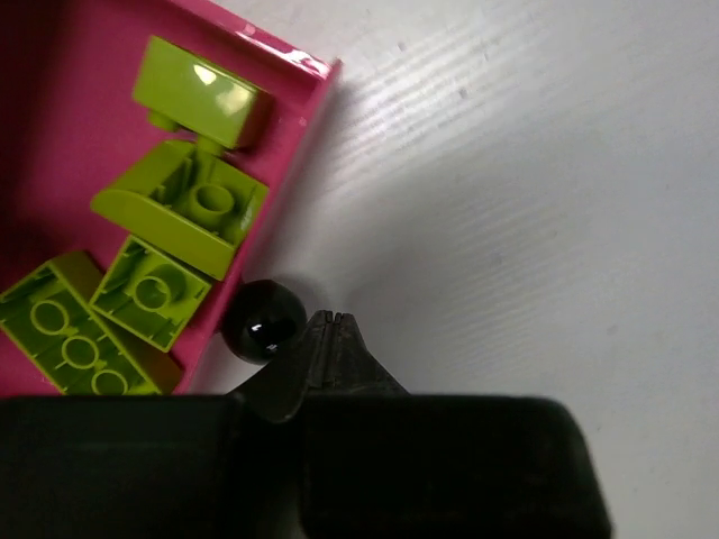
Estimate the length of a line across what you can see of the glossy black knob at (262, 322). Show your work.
Physical size ≈ 2.8 cm
Edge pixels: (241, 356), (284, 288)
Size in the image = sqrt((284 - 241)^2 + (356 - 288)^2) = 80 px
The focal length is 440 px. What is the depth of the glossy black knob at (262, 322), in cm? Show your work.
Depth = focal length * physical size / size in the image = 440 * 2.8 / 80 = 15.4 cm
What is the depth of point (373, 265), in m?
0.175
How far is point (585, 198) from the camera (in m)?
0.163
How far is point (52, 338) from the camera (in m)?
0.163
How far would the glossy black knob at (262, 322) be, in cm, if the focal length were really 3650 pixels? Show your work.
Depth = focal length * physical size / size in the image = 3650 * 2.8 / 80 = 127.8 cm
